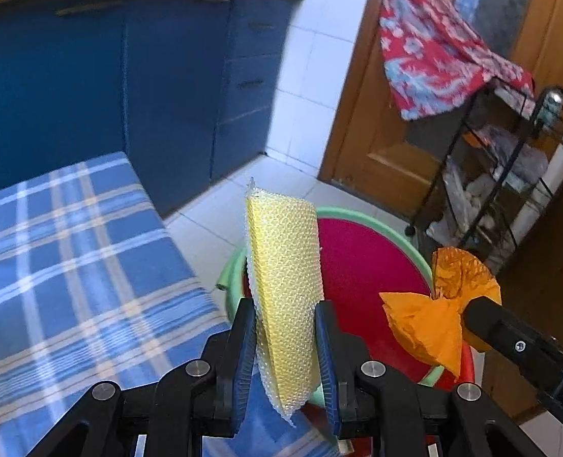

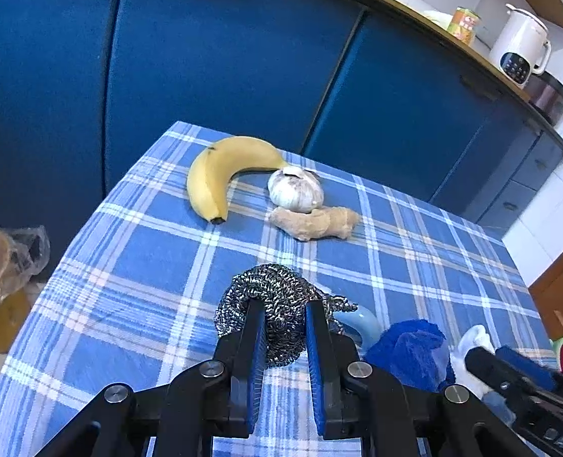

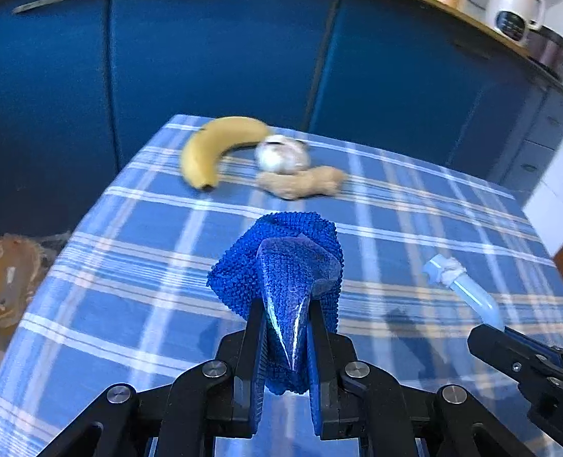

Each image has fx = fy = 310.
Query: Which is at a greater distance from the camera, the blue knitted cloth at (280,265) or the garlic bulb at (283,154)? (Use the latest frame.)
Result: garlic bulb
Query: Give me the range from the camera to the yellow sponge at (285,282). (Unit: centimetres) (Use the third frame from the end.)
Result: 10.9
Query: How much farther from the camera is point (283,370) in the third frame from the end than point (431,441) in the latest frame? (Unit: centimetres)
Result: 4.4
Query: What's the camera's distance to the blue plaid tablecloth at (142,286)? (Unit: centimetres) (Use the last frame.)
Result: 20.7
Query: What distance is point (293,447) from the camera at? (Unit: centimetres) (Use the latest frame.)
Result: 14.5
